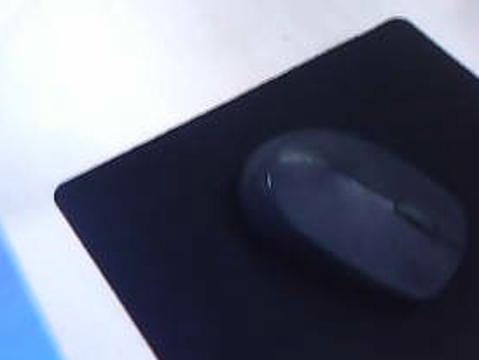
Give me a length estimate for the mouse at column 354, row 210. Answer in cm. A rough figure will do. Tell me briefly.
About 10 centimeters, I think.
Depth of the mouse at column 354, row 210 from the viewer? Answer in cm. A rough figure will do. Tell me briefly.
Roughly 33 centimeters.
